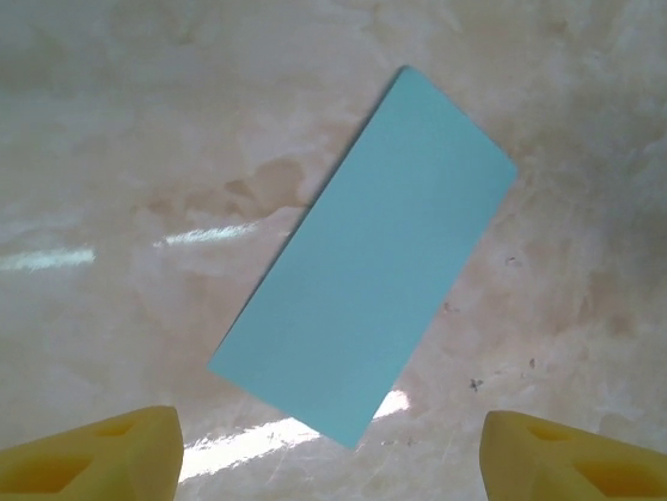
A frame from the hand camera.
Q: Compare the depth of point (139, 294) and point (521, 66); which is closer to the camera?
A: point (139, 294)
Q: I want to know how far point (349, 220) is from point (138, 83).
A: 119 millimeters
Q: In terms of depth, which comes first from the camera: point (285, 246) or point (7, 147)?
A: point (7, 147)
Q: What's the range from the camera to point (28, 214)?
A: 191 millimeters
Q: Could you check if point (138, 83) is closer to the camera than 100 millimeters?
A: no
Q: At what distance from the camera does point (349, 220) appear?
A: 250 millimeters
